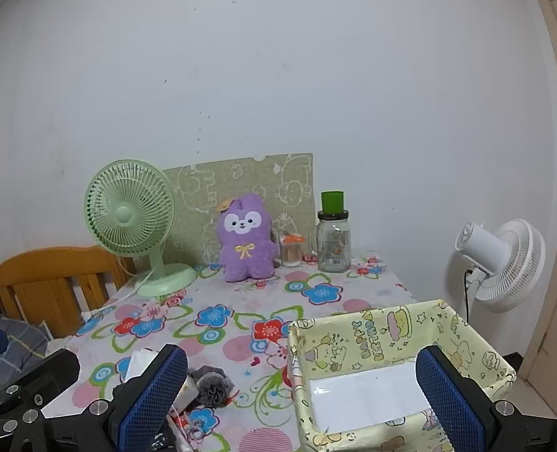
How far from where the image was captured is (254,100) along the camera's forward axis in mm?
690

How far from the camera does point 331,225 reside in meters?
0.623

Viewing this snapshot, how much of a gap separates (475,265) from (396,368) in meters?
0.529

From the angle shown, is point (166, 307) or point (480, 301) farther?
point (480, 301)

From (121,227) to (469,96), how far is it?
39.76 inches

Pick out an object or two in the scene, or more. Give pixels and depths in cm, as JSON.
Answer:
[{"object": "white fan", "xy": [499, 261], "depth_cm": 58.4}, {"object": "yellow cartoon box", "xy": [394, 380], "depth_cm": 28.0}]

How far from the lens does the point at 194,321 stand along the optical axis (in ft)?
1.599

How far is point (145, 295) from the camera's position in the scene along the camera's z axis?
610 mm

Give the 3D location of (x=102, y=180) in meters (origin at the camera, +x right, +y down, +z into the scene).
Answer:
(-0.368, -0.109, 0.504)

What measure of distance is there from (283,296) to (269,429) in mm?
314

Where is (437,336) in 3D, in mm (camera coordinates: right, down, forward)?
(194, 129, 284)

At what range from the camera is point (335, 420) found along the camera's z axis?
0.240 meters

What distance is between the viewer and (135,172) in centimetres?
51.9

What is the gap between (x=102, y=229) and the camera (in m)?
0.529

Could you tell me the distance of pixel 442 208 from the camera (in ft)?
2.468

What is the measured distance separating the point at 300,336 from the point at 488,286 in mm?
645

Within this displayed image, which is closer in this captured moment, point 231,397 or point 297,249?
point 231,397

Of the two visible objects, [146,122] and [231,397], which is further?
[146,122]
